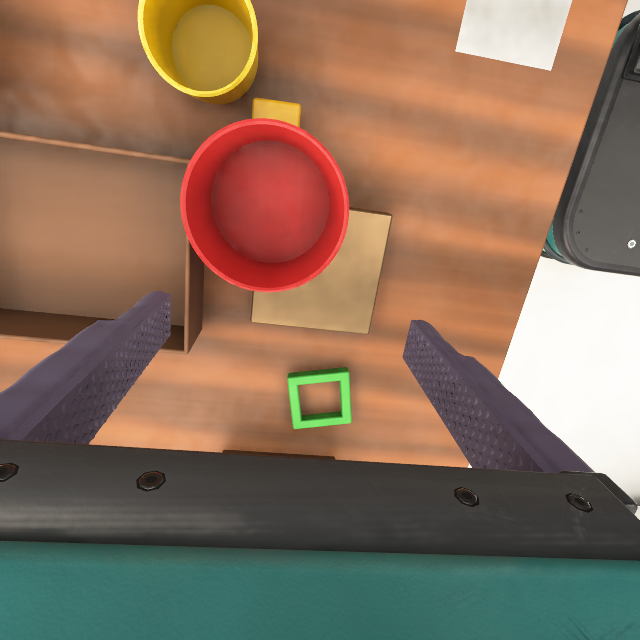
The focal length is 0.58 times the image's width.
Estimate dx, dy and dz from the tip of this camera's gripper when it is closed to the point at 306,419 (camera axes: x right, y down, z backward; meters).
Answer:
(0.003, 0.080, -0.110)

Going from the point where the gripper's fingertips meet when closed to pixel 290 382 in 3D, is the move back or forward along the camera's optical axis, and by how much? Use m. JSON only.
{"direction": "forward", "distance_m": 0.094}

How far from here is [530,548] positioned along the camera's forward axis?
64mm

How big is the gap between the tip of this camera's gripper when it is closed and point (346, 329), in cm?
8.5

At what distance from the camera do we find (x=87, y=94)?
0.761 feet

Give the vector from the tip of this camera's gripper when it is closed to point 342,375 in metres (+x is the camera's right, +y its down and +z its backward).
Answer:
(0.033, 0.041, -0.096)

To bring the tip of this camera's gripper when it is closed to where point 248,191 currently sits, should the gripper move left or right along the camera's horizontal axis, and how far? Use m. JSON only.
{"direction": "left", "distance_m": 0.030}

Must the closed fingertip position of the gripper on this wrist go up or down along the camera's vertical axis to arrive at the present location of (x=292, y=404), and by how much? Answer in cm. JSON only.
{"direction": "down", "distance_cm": 6.5}

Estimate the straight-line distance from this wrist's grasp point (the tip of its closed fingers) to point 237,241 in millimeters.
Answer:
80

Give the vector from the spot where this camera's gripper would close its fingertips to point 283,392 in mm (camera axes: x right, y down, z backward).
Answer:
(-16, 57, -108)

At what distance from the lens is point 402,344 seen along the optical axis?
309 millimetres

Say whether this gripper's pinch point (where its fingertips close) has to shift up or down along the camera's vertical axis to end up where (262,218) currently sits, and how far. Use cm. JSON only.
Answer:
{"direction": "up", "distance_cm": 7.0}

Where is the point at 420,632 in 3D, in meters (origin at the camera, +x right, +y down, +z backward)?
(0.013, 0.040, -0.049)

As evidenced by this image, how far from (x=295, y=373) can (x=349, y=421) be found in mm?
63

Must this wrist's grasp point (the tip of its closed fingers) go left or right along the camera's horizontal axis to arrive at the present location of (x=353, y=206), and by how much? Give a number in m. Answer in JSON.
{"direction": "right", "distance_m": 0.038}

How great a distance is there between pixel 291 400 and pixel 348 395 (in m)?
0.05

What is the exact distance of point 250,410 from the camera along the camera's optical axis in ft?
1.05

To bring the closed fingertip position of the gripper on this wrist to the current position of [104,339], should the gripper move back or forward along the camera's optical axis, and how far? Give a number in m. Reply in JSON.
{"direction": "back", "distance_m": 0.073}

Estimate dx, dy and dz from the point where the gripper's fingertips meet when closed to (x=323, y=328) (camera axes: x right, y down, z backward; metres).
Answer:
(0.017, 0.003, -0.076)

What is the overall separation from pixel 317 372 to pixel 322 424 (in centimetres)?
4.7
